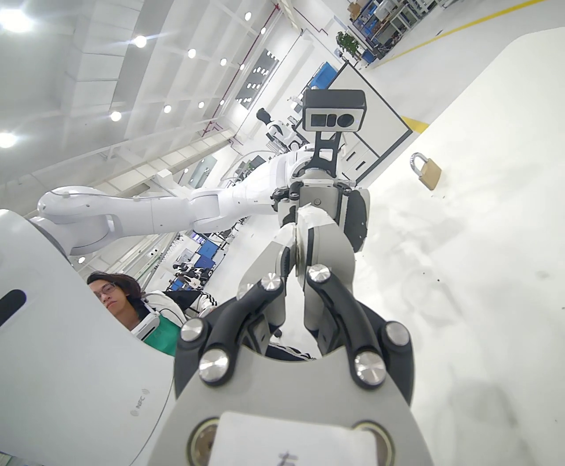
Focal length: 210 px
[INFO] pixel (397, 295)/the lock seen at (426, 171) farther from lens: The lock seen at (426, 171).
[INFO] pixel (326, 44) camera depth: 200 inches.
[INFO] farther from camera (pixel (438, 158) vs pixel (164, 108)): Pixel (164, 108).
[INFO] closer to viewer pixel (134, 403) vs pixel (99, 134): Pixel (134, 403).
